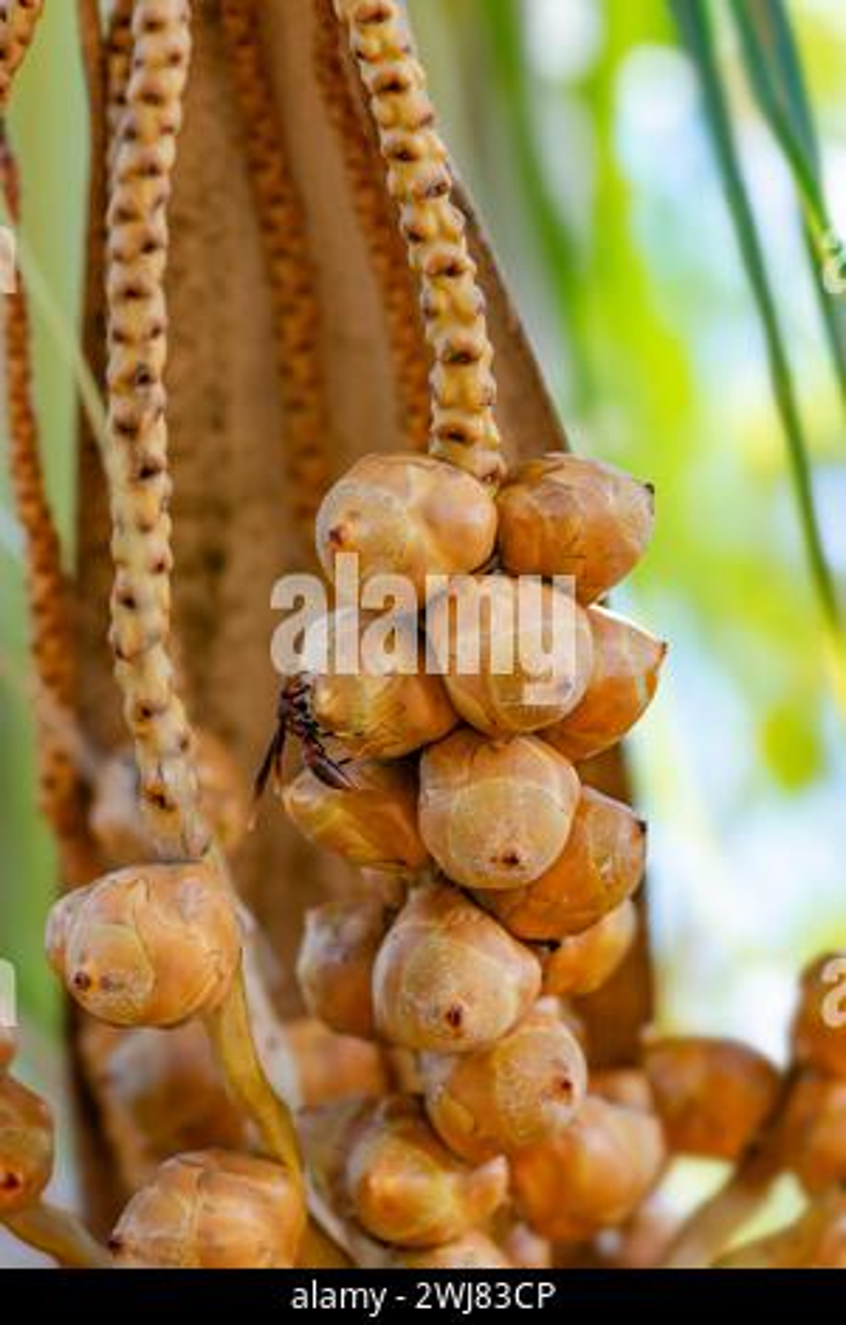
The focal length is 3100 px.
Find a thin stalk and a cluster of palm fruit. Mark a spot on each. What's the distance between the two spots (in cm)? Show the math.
Thin stalk: at (252, 1078), depth ≈ 49.7 cm
Cluster of palm fruit: at (480, 855), depth ≈ 47.1 cm
Offset across the image ≈ 5.2 cm
Depth offset = 49.7 − 47.1 = 2.6 cm
Total distance = √(offset across the image² + depth offset²) = √(5.2² + 2.6²) = 5.8 cm
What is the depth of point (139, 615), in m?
0.476
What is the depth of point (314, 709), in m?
0.470
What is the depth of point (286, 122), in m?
0.568
